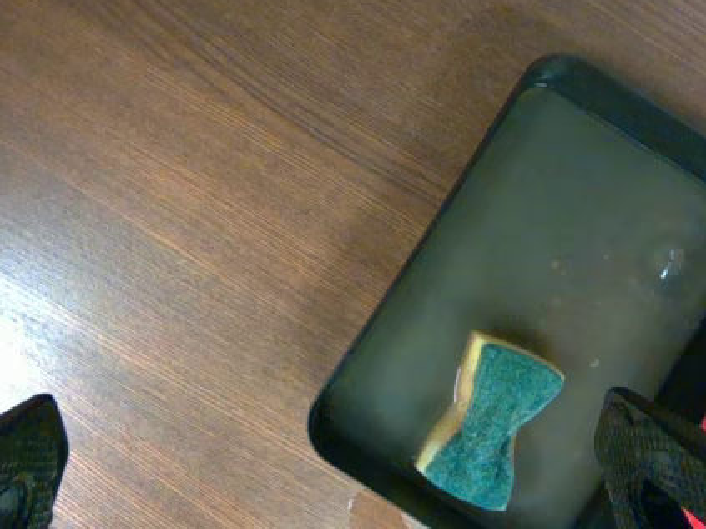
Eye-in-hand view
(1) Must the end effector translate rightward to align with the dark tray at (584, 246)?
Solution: Yes.
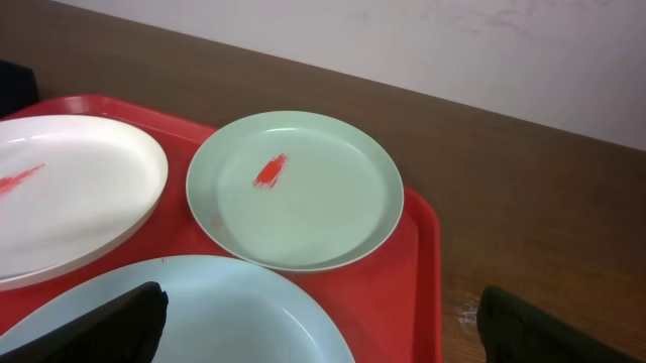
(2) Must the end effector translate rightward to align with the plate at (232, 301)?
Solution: No.
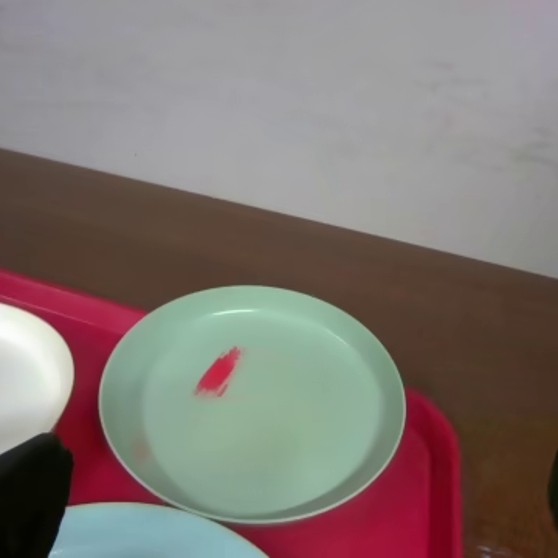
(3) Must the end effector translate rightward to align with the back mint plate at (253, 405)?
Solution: No.
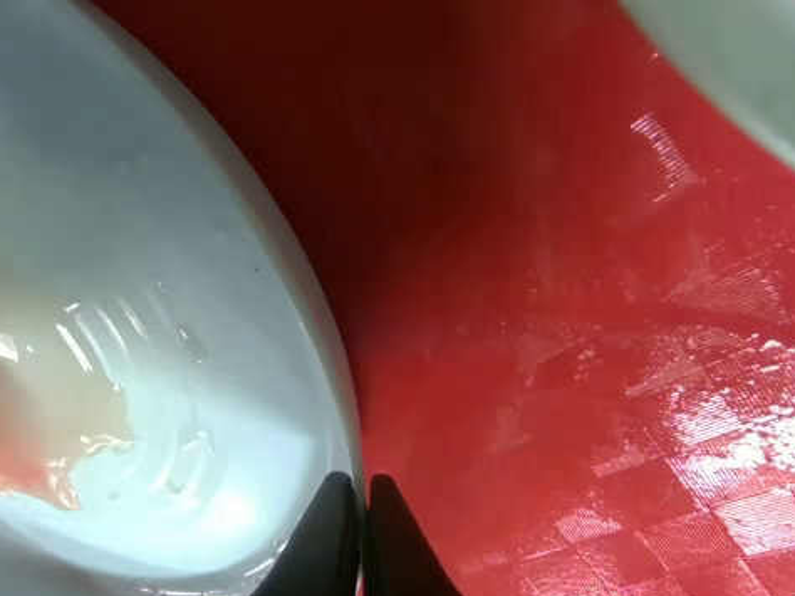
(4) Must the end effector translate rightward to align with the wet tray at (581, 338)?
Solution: Yes.
